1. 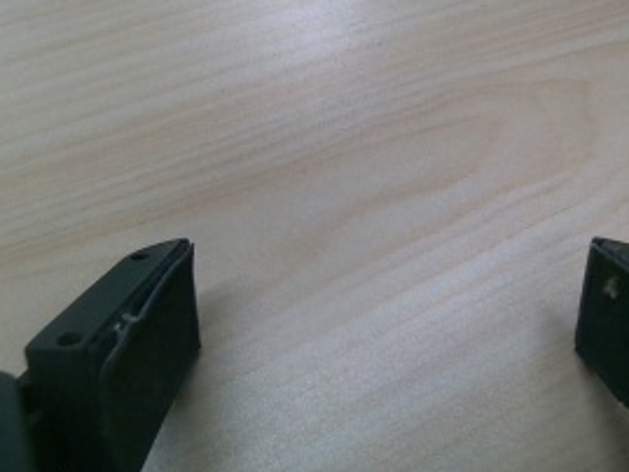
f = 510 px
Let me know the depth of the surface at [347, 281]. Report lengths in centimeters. around 11.1 cm
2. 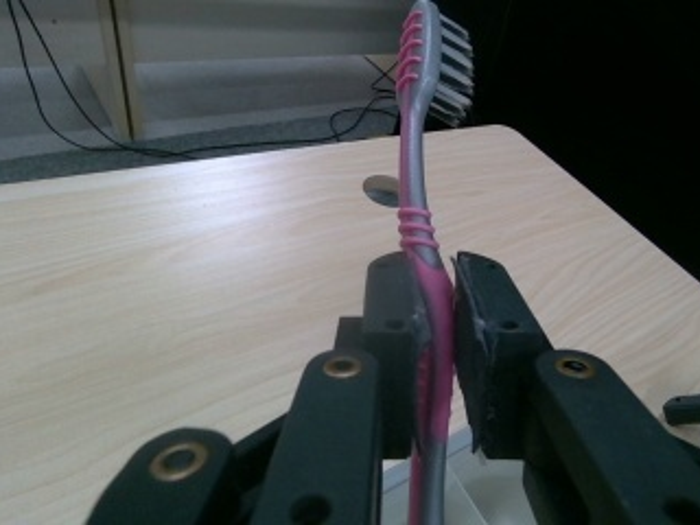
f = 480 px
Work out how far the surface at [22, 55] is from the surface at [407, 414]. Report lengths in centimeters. around 144.5 cm
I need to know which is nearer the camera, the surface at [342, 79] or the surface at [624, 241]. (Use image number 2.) the surface at [624, 241]
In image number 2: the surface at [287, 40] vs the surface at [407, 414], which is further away the surface at [287, 40]
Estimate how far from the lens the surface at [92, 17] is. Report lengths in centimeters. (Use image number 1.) around 15.6 cm
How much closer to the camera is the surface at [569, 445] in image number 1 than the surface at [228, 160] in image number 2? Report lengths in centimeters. 34.5 cm
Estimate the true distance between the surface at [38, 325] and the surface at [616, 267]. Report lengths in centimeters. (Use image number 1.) around 11.1 cm
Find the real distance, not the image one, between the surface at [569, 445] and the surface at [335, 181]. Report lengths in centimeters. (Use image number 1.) around 7.5 cm
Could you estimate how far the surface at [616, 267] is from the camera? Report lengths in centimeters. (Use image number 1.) around 7.9 cm
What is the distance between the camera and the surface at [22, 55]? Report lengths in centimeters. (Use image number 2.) around 118.1 cm
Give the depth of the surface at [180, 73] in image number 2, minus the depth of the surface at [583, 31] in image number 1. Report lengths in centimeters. 141.1 cm
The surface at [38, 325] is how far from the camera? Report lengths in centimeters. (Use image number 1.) around 10.9 cm
